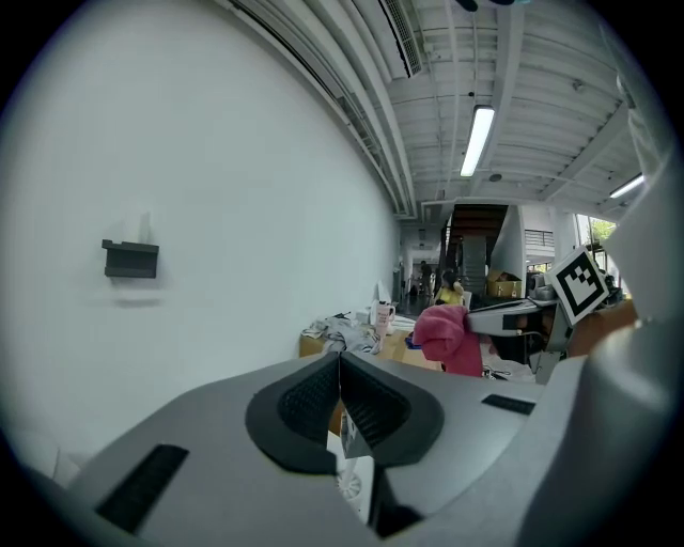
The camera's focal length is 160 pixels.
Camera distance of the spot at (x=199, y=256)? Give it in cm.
43.3 centimeters
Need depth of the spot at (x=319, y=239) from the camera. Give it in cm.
101.6 centimeters
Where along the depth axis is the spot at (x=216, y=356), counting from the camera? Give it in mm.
474 millimeters
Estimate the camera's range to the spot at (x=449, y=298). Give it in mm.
2103 millimeters
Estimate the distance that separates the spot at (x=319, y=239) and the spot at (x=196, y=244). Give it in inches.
27.3 inches
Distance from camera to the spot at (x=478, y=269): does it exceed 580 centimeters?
nope
